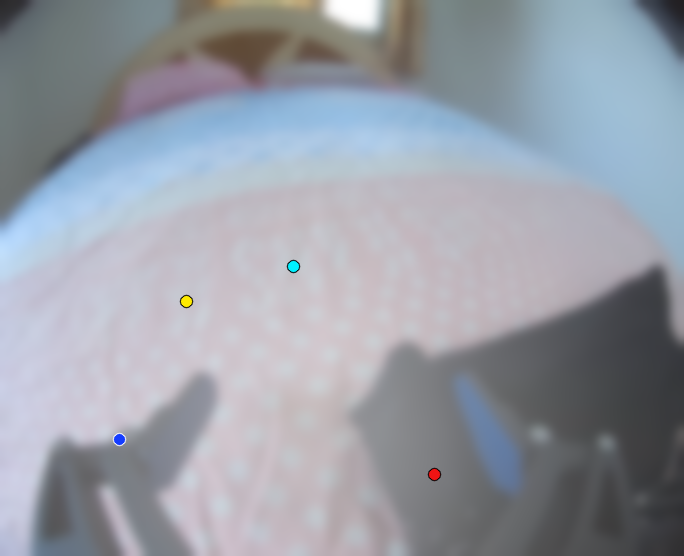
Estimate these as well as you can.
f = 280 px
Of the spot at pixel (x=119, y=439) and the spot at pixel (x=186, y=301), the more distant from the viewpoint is the spot at pixel (x=186, y=301).
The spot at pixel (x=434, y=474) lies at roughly 8.2 cm from the camera.
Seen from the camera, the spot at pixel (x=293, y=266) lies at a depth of 19.1 cm.
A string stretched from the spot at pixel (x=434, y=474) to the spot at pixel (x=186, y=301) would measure 16.8 cm.
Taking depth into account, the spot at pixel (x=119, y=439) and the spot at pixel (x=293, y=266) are 15.1 cm apart.
